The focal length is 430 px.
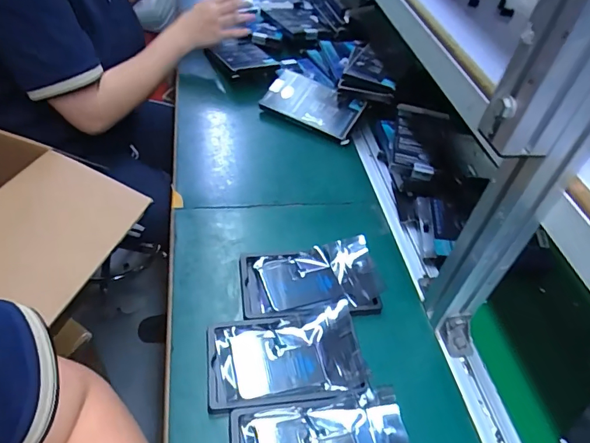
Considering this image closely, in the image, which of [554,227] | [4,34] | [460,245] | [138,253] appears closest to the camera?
[554,227]

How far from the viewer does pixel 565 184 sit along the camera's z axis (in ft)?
1.174

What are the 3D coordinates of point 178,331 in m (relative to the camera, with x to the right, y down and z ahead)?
(-0.125, 0.118, 0.468)

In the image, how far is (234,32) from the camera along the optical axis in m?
0.825

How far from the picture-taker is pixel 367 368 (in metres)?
0.453

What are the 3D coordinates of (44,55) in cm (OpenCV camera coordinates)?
(-39.3, -26.0, 68.1)

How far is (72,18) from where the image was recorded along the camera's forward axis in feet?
2.188

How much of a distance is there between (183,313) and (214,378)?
86mm

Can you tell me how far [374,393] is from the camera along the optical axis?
0.430 metres

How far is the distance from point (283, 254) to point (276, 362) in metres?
0.141

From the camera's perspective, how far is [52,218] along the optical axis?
0.572m

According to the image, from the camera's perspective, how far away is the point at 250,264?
1.762 feet

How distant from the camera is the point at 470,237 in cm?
43.0

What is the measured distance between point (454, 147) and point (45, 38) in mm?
657

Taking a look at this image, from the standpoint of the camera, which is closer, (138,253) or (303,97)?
(303,97)

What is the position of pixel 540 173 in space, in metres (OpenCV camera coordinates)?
(0.195, -0.038, 0.346)

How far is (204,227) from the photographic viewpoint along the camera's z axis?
0.571 m

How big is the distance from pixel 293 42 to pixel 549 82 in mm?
712

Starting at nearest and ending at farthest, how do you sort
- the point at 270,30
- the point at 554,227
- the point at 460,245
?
1. the point at 554,227
2. the point at 460,245
3. the point at 270,30

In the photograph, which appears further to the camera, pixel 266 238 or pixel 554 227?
pixel 266 238

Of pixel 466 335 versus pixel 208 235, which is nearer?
pixel 466 335

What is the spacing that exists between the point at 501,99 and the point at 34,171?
0.610 m

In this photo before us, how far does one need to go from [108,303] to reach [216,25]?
0.821m
